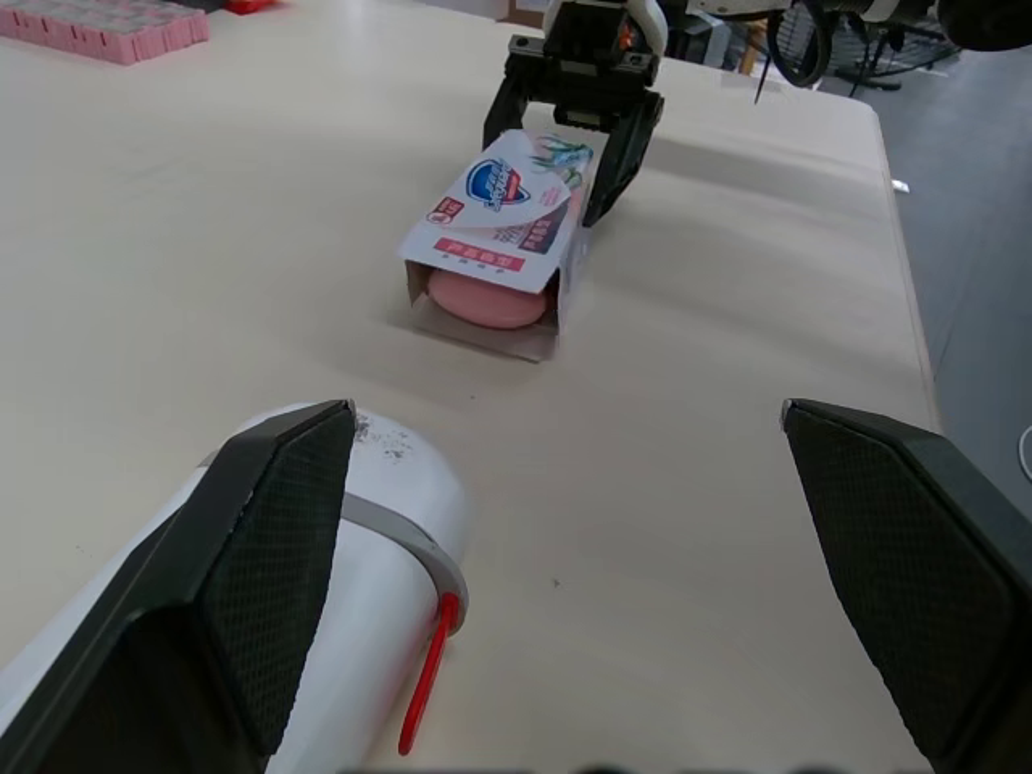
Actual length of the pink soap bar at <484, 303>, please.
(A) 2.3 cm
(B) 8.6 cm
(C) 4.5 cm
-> (C) 4.5 cm
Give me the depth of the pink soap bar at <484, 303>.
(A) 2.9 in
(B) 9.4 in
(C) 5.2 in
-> (B) 9.4 in
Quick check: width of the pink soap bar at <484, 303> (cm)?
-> 1.6 cm
